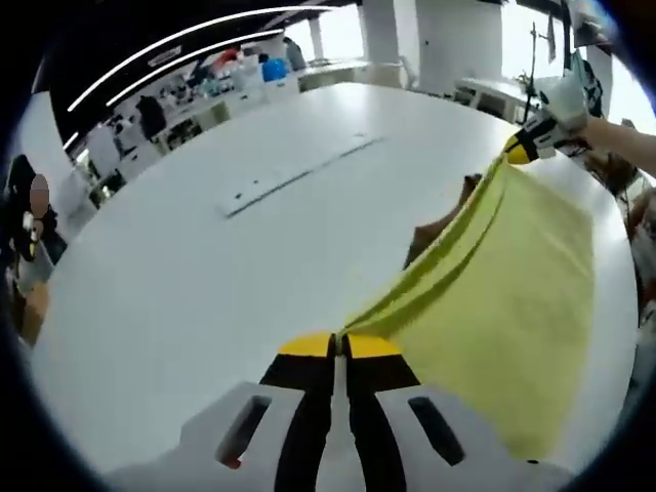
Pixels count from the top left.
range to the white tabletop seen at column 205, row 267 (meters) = 0.19
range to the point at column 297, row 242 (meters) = 0.20
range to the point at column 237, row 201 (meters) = 0.26
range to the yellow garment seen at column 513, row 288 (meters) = 0.14
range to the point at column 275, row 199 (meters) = 0.25
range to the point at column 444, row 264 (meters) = 0.16
